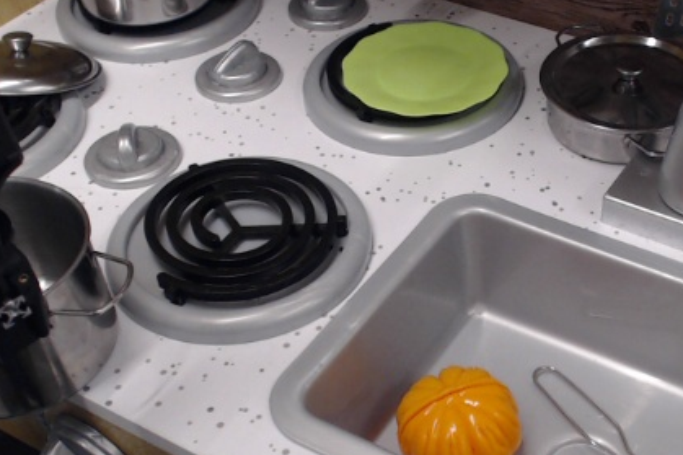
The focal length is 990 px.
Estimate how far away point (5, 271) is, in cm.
32.9
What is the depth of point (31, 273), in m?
0.34
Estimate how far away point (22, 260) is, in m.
0.33
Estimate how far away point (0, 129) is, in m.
0.33
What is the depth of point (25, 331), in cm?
36.3
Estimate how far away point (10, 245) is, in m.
0.34
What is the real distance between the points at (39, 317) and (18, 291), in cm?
3.1
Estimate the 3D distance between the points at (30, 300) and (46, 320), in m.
0.02
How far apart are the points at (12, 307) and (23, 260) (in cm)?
1.7
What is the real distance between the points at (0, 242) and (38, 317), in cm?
4.8
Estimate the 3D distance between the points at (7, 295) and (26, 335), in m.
0.04
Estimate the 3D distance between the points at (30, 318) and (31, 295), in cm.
2.1
